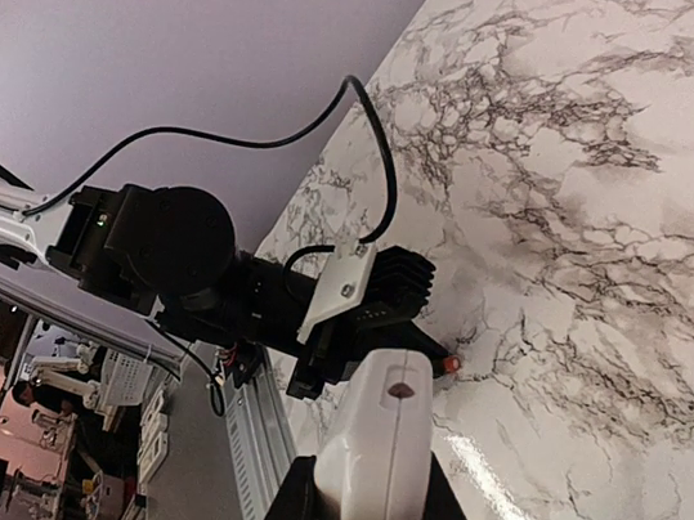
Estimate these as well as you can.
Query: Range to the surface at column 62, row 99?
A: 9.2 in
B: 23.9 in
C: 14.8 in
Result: B
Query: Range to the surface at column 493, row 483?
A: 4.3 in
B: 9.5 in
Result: B
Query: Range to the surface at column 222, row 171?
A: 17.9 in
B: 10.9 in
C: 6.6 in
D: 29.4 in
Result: D
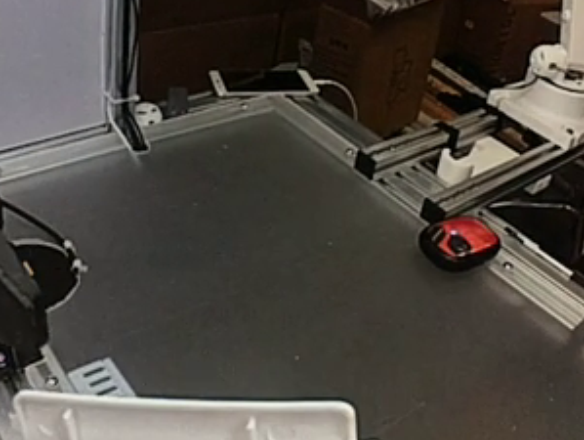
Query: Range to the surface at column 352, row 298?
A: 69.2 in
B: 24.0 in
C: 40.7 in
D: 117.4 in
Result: B
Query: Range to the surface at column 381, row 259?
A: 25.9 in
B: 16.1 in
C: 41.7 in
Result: A
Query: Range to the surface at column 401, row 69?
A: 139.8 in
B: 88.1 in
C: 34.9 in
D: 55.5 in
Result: B
